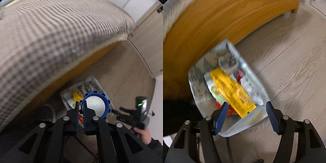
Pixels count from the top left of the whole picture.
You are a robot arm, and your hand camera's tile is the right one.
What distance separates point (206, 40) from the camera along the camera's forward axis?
237 mm

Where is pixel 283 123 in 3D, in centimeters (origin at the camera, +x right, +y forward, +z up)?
(4.2, 6.7, -4.6)

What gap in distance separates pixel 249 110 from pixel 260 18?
1.481 feet

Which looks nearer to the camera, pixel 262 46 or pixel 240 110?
pixel 240 110

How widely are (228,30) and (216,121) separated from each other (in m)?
0.323

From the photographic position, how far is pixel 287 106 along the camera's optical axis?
0.339 metres

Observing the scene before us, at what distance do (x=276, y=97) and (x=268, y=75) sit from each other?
11.7 centimetres

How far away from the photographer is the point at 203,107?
241 millimetres

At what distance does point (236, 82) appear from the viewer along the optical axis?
12.46 inches

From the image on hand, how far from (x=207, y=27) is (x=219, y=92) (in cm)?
25.8

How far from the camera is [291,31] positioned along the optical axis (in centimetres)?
36.3

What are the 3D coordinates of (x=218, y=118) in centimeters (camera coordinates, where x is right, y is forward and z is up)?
(-3.1, 8.1, -4.4)

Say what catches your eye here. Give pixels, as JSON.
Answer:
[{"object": "clear-lined trash bin", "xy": [260, 90]}]

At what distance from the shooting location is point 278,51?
377 millimetres

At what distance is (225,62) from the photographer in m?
0.282

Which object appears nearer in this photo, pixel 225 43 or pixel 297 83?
pixel 225 43

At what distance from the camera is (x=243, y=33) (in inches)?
13.59

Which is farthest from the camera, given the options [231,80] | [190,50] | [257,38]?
[257,38]
